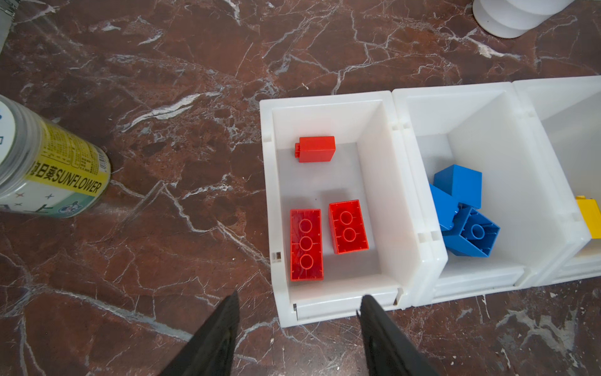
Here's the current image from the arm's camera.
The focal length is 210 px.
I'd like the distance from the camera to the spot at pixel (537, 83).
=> Around 203 millimetres.
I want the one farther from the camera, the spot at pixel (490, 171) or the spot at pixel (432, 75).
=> the spot at pixel (432, 75)
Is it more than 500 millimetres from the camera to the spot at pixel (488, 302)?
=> no
